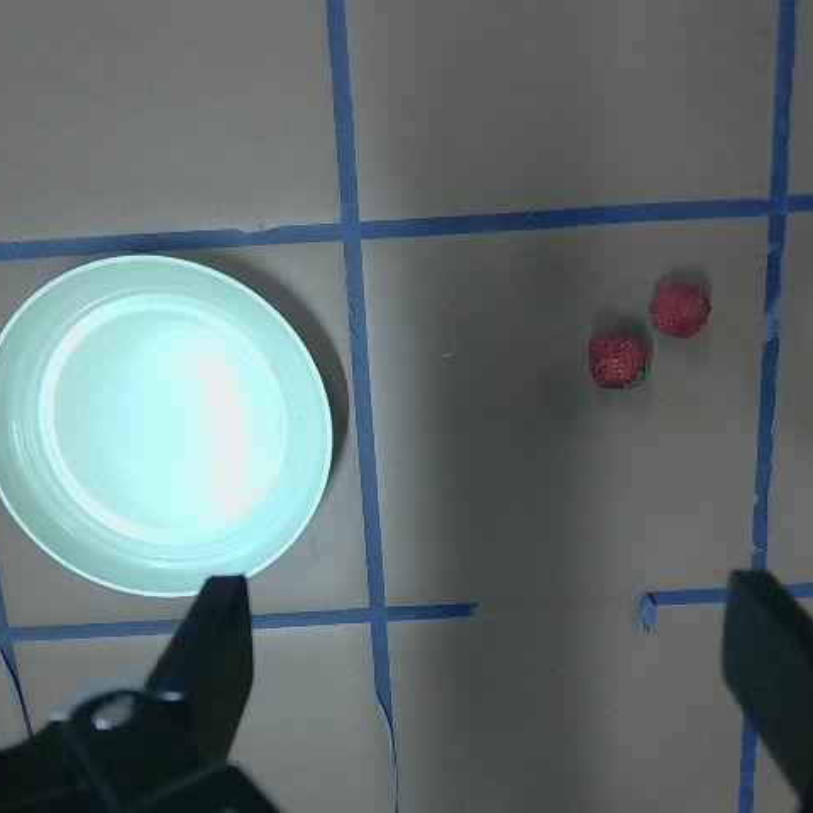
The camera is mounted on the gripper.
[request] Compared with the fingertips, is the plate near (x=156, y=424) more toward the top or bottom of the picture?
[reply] The plate near (x=156, y=424) is closer to the top edge than the fingertips.
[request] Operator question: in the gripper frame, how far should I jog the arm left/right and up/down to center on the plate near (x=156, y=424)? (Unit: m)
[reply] The gripper should go 0.178 m to the left and 0.037 m down.
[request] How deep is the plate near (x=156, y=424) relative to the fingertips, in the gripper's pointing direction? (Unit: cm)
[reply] Roughly 30.2 cm ahead of the tips.
